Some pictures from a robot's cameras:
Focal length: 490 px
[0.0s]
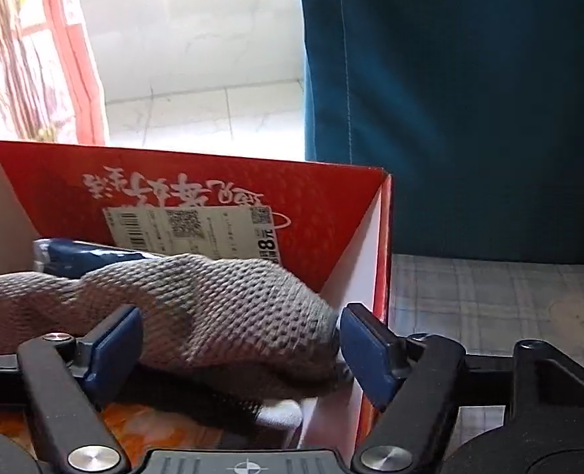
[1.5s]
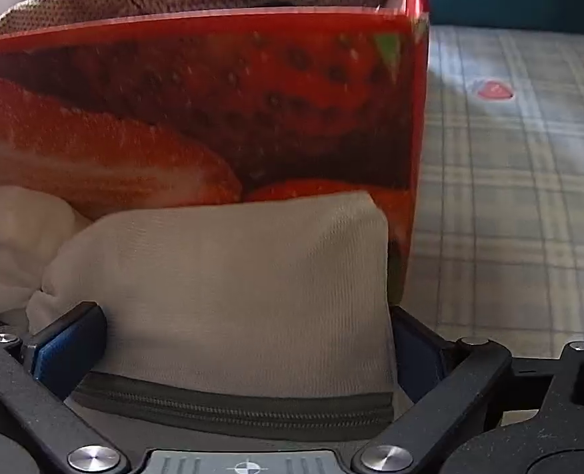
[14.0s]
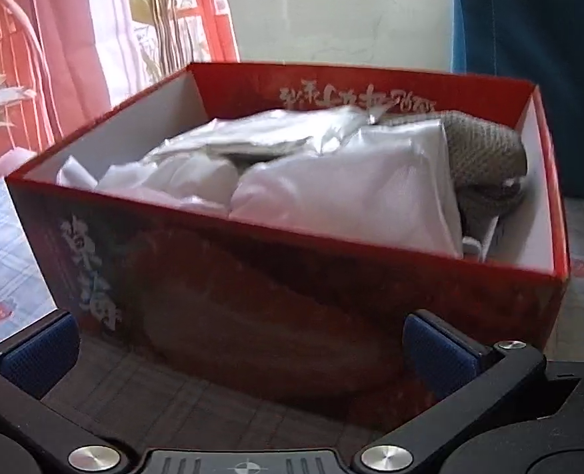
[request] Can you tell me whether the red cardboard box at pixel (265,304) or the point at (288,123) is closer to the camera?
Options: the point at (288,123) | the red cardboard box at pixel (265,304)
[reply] the red cardboard box at pixel (265,304)
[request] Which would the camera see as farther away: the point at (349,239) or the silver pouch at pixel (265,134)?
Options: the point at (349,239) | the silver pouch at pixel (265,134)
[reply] the silver pouch at pixel (265,134)
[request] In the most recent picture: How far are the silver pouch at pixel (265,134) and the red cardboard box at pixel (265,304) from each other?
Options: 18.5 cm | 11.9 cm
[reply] 11.9 cm
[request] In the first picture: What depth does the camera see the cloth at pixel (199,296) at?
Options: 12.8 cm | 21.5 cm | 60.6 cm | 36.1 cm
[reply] 21.5 cm
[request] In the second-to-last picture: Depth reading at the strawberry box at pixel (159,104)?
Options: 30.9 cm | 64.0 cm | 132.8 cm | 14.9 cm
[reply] 14.9 cm
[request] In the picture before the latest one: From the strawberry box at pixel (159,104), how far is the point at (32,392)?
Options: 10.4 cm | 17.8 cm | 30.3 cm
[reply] 10.4 cm
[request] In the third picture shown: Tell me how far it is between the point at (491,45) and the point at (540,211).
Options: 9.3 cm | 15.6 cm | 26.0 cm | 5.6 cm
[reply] 26.0 cm
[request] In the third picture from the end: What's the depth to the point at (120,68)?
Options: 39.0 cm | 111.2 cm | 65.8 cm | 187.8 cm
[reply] 187.8 cm
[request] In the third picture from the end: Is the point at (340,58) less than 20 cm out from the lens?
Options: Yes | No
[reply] No
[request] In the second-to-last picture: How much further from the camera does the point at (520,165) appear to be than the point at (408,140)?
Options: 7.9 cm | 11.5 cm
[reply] 11.5 cm
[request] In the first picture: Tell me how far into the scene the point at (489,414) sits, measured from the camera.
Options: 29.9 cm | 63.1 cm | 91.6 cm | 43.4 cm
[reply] 29.9 cm
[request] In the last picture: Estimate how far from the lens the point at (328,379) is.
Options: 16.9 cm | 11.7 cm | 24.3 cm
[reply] 24.3 cm
